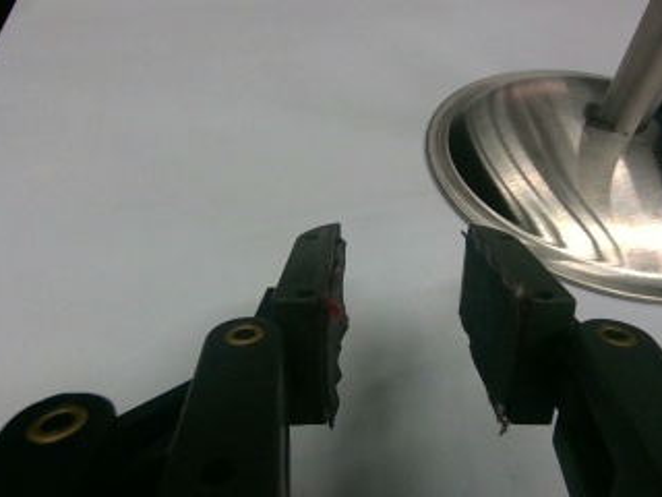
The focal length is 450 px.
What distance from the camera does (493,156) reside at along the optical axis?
18.1cm

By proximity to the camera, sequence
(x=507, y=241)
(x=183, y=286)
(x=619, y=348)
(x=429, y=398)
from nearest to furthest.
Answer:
(x=619, y=348)
(x=507, y=241)
(x=429, y=398)
(x=183, y=286)

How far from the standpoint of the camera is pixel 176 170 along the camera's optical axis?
0.612 feet

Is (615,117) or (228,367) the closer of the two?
(228,367)

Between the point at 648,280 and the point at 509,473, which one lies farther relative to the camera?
the point at 648,280

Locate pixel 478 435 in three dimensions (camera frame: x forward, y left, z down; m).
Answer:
(0.113, -0.038, 0.048)

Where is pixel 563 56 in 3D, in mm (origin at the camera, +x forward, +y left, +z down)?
(242, -131, -107)

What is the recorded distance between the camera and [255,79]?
233mm

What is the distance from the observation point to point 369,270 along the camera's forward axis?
0.492ft

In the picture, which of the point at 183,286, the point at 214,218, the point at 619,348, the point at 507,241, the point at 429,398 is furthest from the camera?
the point at 214,218

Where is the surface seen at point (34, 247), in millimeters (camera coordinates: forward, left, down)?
(161, 102, 0)

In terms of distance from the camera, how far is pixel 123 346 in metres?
0.135

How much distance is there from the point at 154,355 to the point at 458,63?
8.18 inches

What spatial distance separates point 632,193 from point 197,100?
195 mm

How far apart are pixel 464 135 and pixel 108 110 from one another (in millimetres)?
164

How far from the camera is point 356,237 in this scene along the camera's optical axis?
160mm

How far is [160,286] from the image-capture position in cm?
14.8

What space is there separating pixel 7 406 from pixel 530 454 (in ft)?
0.449

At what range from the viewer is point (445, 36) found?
0.859ft

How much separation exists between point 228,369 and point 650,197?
0.171m

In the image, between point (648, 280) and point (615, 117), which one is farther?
point (615, 117)

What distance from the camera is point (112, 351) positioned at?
0.134 metres

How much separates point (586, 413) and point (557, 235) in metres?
0.104
